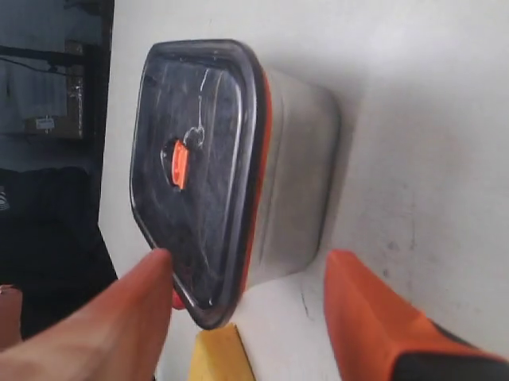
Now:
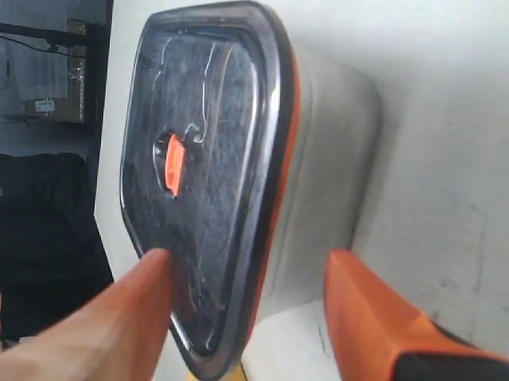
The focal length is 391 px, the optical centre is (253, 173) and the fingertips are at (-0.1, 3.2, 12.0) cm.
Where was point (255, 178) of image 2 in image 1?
[242, 168]
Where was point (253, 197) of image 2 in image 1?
[241, 182]
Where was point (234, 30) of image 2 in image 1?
[222, 61]
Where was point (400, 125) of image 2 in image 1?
[354, 127]
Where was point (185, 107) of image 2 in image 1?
[187, 118]
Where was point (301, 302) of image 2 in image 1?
[286, 273]
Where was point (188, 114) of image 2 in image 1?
[190, 124]
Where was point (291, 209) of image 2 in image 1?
[272, 193]
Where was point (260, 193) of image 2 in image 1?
[246, 176]
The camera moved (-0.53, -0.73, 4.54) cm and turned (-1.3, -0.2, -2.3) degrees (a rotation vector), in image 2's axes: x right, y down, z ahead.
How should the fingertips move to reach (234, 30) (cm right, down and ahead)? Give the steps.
Same point in image 1: (222, 61)
Lens distortion: small
Without the rotation = (222, 61) rotated by (1.3, 0.2, 2.3) degrees = (228, 50)
Disparity in y = 50 − 30 = 20 px
Pixels from centre = 50 − 173 = -123 px
Depth = (focal length × move down − pixels from centre × move ahead) / disparity = (391 × (-0.73) − (-123) × 4.54) / 20 = (-285.43 − (-558.42)) / 20 = 272.99 / 20 = 13.6 cm
Right of the camera = (x − centre x) × depth / focal length = (234 − 253) × 13.6 / 391 = -0.7 cm
Down from the camera = (y − centre y) × depth / focal length = (30 − 173) × 13.6 / 391 = -5.0 cm
From the fingertips = (right, down, depth) − fingertips = (-0.7, -5.0, 13.6) − (-0.1, 3.2, 12.0) = (-0.6, -8.2, 1.6) cm
Between the fingers? no
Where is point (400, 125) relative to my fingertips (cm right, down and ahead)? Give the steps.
Same point in image 1: (354, 127)
Lens distortion: small
Without the rotation = (354, 127) rotated by (1.3, 0.2, 2.3) degrees = (358, 122)
Disparity in x = 358 − 400 = -42 px
Pixels from centre = 358 − 253 = 105 px
Depth = (focal length × move right − pixels from centre × move ahead) / disparity = (391 × (-0.53) − 105 × 4.54) / (-42) = (-207.23 − 476.7) / (-42) = -683.93 / (-42) = 16.3 cm
Right of the camera = (x − centre x) × depth / focal length = (400 − 253) × 16.3 / 391 = 6.1 cm
Down from the camera = (y − centre y) × depth / focal length = (125 − 173) × 16.3 / 391 = -2.0 cm
From the fingertips = (right, down, depth) − fingertips = (6.1, -2.0, 16.3) − (-0.1, 3.2, 12.0) = (6.2, -5.2, 4.3) cm
Between the fingers? no
